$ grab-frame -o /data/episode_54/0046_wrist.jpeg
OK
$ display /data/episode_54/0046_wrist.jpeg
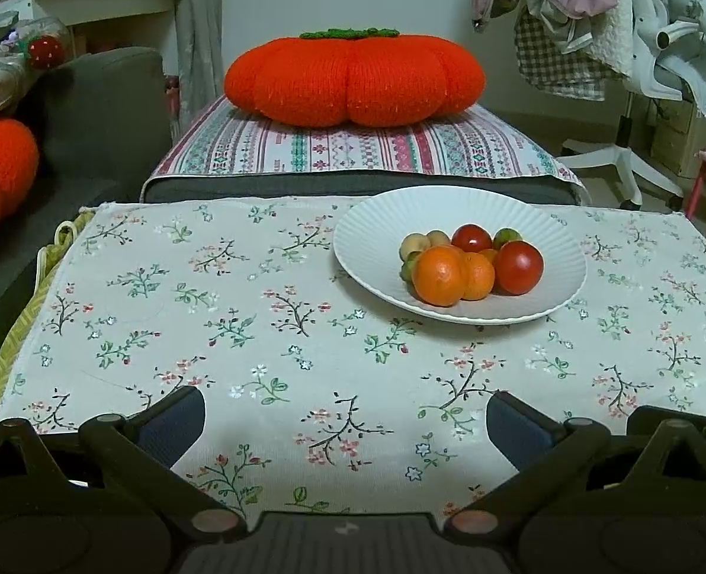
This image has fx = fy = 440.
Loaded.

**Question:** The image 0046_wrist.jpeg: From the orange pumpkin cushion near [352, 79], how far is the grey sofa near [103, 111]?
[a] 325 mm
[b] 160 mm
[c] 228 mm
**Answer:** a

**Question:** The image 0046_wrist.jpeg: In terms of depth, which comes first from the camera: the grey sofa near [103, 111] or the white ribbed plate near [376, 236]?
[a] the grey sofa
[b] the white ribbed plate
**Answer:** b

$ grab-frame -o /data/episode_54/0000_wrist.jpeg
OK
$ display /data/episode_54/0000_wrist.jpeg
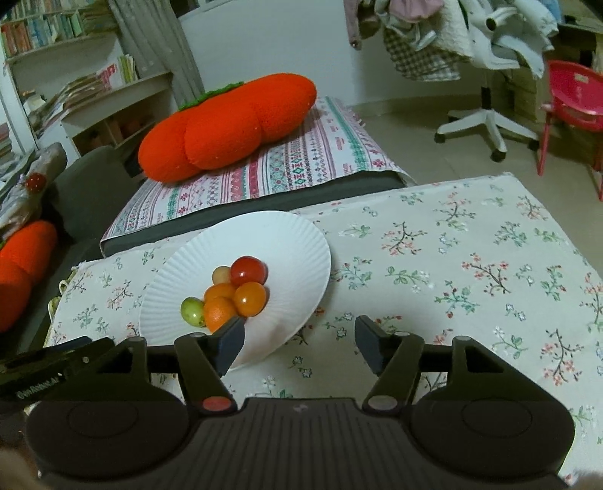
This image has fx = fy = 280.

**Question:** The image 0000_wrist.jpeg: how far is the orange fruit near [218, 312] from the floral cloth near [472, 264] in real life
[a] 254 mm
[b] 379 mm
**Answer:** a

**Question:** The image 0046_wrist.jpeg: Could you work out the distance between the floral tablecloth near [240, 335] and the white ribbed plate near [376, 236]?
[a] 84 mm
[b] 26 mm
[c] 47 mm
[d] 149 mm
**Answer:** d

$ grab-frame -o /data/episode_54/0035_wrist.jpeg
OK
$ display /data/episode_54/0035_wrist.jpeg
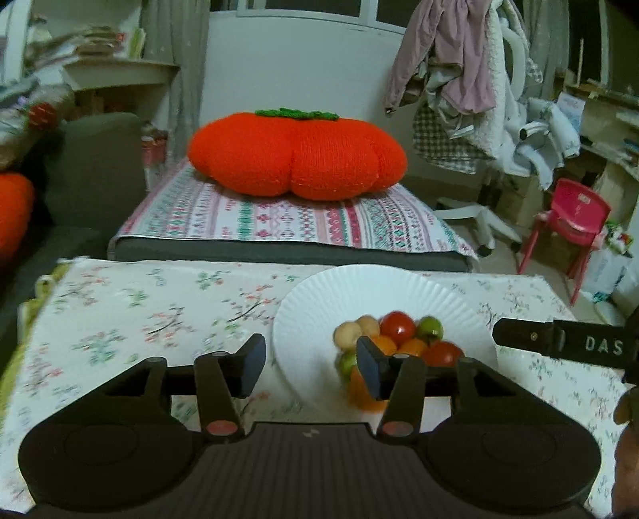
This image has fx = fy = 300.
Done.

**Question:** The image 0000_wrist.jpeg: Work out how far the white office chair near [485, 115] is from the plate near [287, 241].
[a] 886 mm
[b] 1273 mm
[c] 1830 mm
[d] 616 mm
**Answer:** b

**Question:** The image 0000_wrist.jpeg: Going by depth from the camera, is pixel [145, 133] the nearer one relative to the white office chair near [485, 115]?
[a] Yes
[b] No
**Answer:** b

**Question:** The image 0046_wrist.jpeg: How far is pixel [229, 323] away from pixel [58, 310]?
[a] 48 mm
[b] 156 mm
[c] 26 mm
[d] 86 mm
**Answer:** b

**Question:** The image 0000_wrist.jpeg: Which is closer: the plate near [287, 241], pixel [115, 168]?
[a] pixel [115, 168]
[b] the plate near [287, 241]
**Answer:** b

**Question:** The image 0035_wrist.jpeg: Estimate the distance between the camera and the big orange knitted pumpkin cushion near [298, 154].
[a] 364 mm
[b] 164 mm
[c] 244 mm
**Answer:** a

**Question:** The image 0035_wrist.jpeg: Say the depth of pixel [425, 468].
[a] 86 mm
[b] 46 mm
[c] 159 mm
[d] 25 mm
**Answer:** b

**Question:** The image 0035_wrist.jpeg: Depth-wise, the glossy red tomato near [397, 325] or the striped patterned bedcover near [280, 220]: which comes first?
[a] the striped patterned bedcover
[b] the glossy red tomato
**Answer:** b

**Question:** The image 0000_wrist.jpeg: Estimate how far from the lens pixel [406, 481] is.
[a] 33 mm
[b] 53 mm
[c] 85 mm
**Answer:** a

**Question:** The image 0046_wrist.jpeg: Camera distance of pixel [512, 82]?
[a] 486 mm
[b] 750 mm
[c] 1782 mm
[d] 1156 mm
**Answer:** c

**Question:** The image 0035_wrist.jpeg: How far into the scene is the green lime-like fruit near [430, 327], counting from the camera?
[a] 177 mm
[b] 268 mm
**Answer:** b

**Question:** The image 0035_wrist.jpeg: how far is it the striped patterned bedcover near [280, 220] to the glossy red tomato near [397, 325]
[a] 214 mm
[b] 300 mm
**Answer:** a

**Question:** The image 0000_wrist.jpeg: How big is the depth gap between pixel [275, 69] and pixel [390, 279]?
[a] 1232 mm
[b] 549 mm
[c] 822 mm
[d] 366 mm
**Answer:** a

